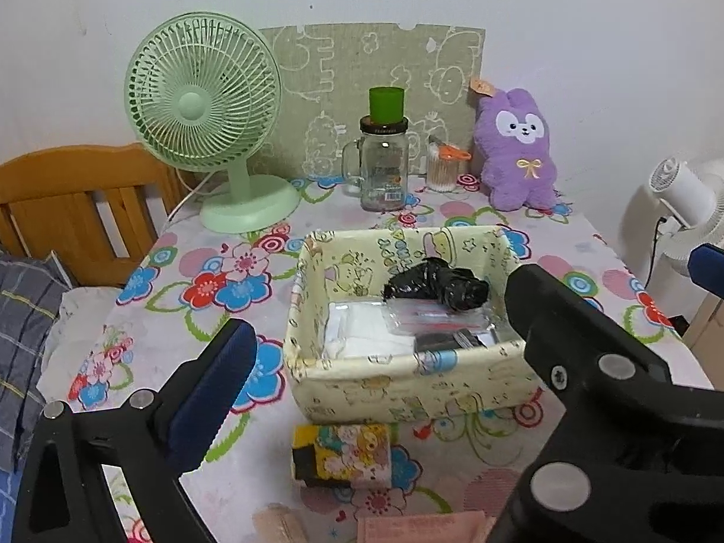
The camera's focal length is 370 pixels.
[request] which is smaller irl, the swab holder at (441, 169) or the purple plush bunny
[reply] swab holder
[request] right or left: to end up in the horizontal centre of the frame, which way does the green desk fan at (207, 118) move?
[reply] right
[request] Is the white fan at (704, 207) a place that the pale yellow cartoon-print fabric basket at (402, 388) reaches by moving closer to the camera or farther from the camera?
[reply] farther
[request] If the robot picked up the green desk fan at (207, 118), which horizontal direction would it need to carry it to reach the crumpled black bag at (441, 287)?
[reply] right
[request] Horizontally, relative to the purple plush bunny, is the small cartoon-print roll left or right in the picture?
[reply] left
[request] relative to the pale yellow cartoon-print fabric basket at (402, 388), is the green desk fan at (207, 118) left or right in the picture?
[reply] left
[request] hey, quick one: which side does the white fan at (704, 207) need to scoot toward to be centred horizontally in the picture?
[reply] left
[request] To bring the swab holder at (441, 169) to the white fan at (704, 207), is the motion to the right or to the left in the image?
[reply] right
